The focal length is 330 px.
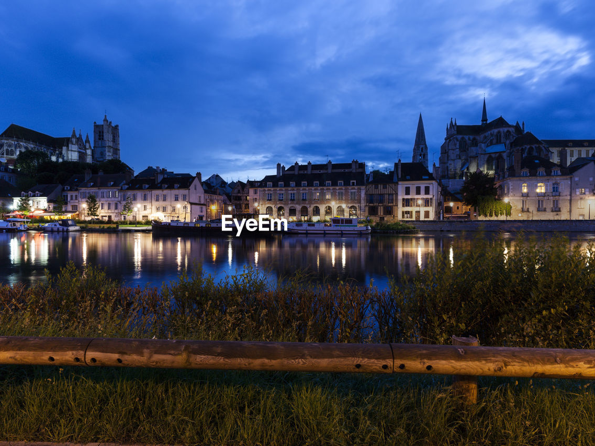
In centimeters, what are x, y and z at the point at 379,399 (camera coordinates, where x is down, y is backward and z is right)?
(163, -304, 75)

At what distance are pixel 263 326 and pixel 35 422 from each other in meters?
3.06

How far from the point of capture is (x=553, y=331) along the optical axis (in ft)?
14.0

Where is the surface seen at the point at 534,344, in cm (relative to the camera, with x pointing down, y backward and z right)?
(170, -453, 330)

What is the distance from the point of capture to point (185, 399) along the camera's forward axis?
302 centimetres

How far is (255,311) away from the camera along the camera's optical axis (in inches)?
236

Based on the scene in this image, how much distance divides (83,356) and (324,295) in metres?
4.25

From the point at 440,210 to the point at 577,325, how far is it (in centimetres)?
6736

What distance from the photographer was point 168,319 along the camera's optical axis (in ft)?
18.8

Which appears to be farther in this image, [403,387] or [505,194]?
[505,194]

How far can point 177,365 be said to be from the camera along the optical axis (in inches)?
104

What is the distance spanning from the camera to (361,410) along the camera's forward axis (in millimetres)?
2818

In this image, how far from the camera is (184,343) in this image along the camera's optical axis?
272cm

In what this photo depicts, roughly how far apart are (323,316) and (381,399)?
294cm

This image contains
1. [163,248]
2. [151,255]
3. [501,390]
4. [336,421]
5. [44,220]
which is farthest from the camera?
[44,220]

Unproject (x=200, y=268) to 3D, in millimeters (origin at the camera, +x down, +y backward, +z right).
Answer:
(906, -6639, -1928)

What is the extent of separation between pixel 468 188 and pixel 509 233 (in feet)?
55.5

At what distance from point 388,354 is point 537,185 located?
6907 cm

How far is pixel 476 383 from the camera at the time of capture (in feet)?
8.79

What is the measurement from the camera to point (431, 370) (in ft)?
8.04

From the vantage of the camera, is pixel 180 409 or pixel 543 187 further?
pixel 543 187

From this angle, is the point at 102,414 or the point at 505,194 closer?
the point at 102,414

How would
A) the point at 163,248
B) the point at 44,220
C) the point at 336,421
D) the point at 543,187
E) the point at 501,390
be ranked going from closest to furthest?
the point at 336,421, the point at 501,390, the point at 163,248, the point at 543,187, the point at 44,220
